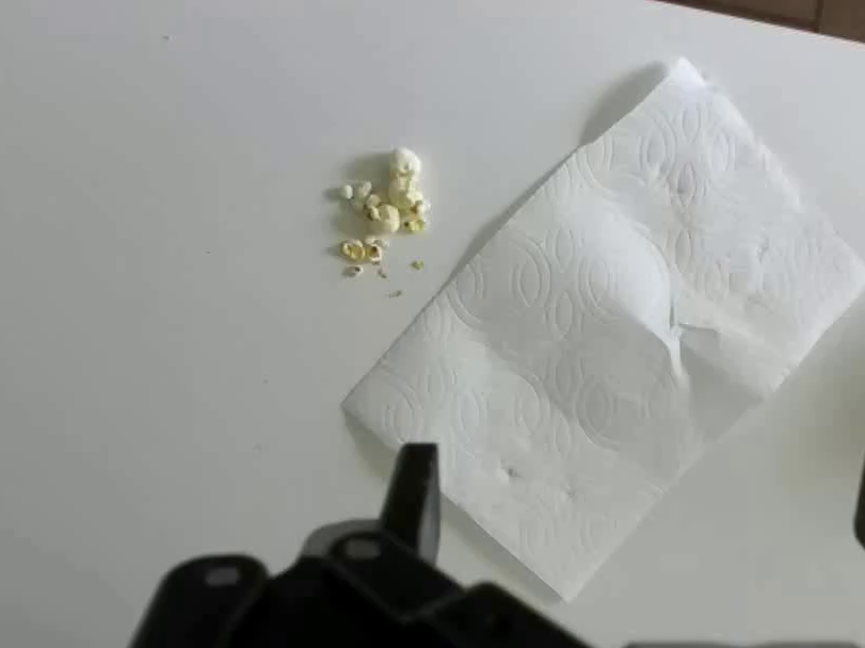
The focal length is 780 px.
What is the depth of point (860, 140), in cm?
46.6
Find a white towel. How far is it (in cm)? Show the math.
Position in the image: (557, 321)
Edge pixels: (449, 497), (779, 162)
Apparent size = √((779 − 449)² + (497 − 162)²) = 470 px
True size ≈ 27.5 cm
Depth = focal length × true size ÷ apparent size = 780 × 27.5 ÷ 470 = 45.6 cm
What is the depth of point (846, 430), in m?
0.484
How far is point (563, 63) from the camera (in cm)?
43.8
